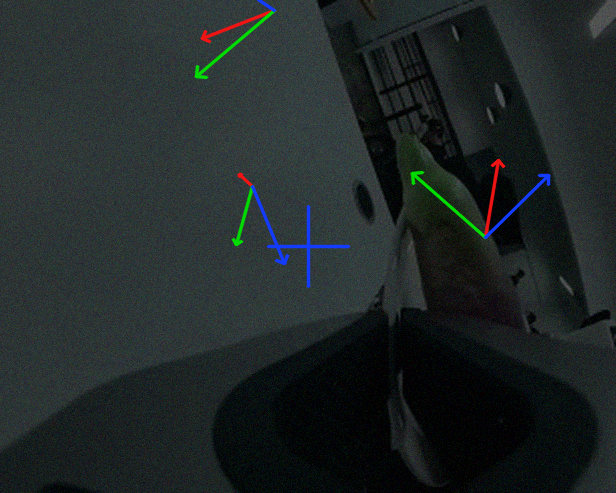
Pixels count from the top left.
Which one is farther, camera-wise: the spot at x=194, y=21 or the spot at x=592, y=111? The spot at x=592, y=111
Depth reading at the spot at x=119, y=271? 0.5 ft
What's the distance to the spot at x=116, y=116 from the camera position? 0.5 ft
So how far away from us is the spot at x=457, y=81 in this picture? 11.2 ft
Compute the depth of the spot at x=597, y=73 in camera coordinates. 7.1 ft
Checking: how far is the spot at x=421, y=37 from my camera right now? 11.1 ft
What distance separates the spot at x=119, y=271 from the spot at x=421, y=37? 15.3 ft
